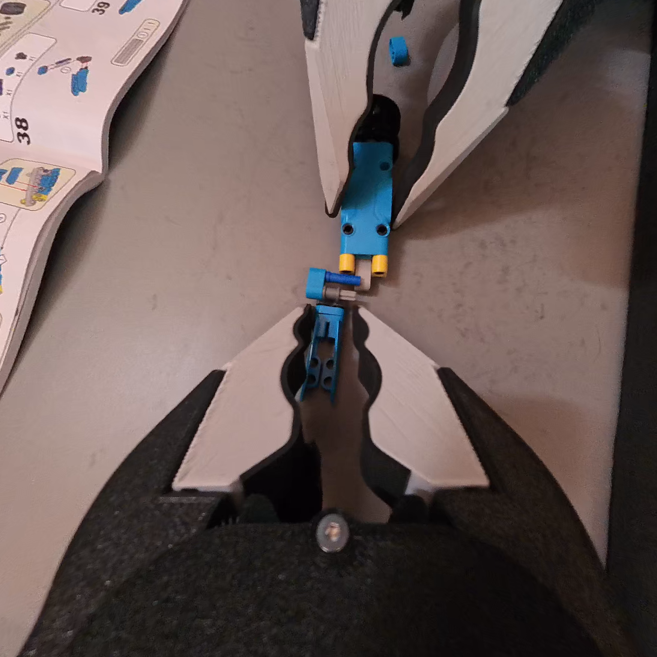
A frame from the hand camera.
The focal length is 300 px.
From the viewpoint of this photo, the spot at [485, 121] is 0.11 m away.
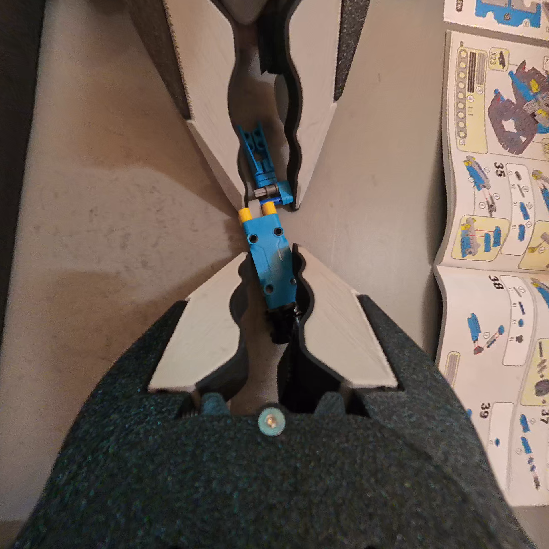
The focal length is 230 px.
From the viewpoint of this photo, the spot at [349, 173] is 0.17 m away.
